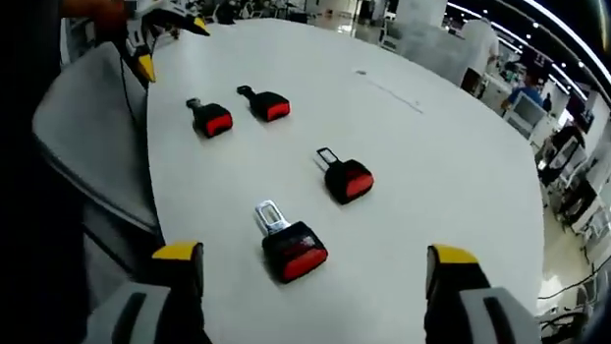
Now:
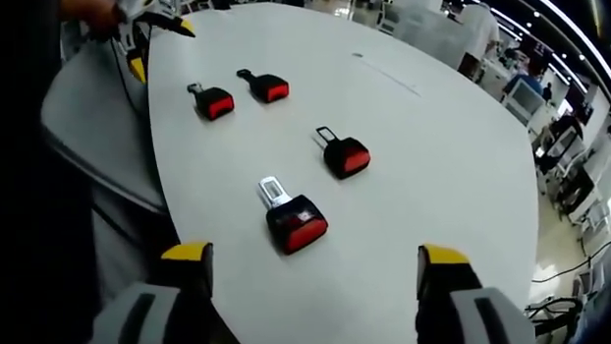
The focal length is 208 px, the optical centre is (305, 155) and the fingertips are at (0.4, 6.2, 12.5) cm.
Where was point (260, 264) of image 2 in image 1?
[256, 291]
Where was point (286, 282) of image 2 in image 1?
[283, 310]
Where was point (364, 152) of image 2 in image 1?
[367, 175]
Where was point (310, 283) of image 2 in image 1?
[310, 312]
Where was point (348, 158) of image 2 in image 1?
[350, 182]
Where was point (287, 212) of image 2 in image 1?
[285, 239]
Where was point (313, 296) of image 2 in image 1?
[313, 324]
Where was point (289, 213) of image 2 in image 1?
[286, 241]
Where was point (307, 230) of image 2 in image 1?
[306, 259]
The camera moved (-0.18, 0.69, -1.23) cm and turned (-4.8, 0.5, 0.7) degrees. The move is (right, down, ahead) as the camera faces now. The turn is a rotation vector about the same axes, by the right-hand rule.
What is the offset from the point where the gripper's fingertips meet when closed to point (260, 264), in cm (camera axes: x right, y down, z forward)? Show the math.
Same point in image 1: (256, 291)
Lens distortion: too large to triangulate
Depth by eye ≈ 18.2 cm
Right of the camera ≈ -4.4 cm
Down from the camera ≈ 10.8 cm
Offset = (right, down, depth) − fingertips = (-4.4, 10.8, 18.2) − (0.4, 6.2, 12.5) = (-4.8, 4.6, 5.7) cm
Between the fingers? no
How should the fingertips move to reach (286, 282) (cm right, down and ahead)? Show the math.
Same point in image 1: (283, 310)
Lens distortion: too large to triangulate
Depth by eye ≈ 17.3 cm
Right of the camera ≈ -1.8 cm
Down from the camera ≈ 12.3 cm
Offset = (right, down, depth) − fingertips = (-1.8, 12.3, 17.3) − (0.4, 6.2, 12.5) = (-2.2, 6.1, 4.8) cm
Between the fingers? no
